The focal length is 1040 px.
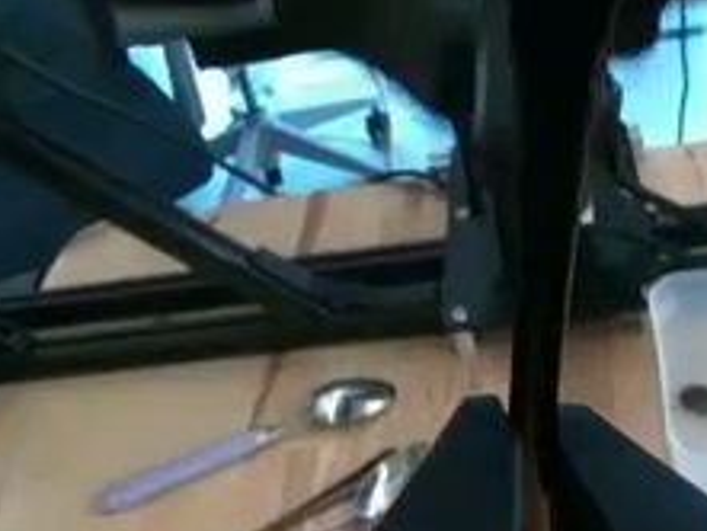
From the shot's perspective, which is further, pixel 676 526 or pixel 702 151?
pixel 702 151

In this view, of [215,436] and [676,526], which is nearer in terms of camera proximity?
[676,526]

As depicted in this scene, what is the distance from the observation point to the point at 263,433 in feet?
1.87

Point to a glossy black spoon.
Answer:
(526, 171)

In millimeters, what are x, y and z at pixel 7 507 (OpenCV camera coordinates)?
(-184, 130, 575)

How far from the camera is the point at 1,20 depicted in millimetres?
1898

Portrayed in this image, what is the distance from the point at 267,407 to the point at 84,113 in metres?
0.21

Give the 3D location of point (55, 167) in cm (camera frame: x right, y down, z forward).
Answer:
(-15.7, -5.2, 57.1)

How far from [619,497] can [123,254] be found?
69.3 centimetres

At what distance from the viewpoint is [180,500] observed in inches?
21.57

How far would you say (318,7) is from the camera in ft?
0.52

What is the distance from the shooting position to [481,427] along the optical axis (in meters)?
0.10

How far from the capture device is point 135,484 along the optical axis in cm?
56.1

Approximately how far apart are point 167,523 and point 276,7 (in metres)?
0.42

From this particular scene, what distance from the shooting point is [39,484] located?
1.917 ft

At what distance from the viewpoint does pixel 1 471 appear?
1.976 feet

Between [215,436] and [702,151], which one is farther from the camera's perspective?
[702,151]

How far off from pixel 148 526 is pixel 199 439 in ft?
0.20
